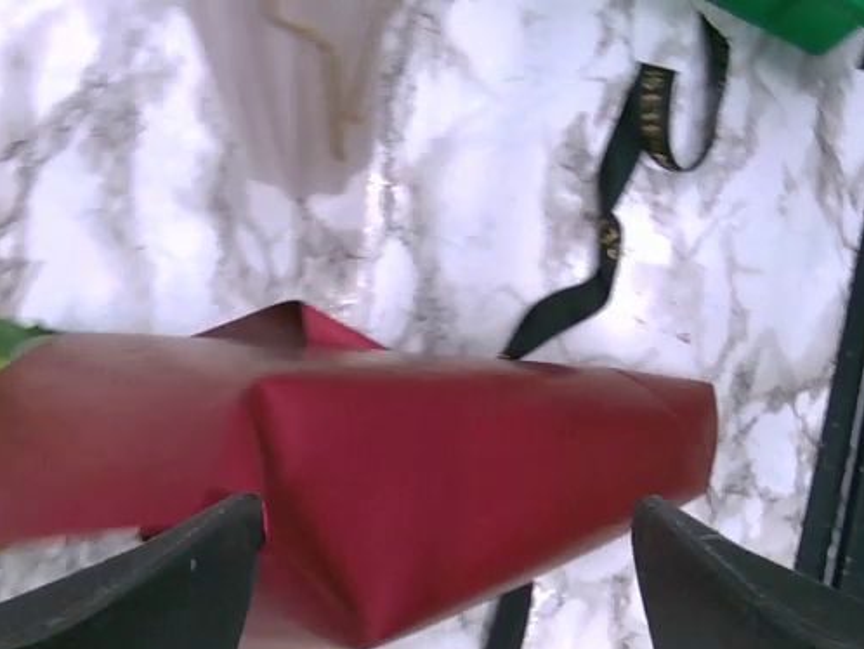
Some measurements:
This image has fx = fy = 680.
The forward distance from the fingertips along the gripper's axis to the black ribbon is 13 inches.
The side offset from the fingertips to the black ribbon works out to 4 inches right.
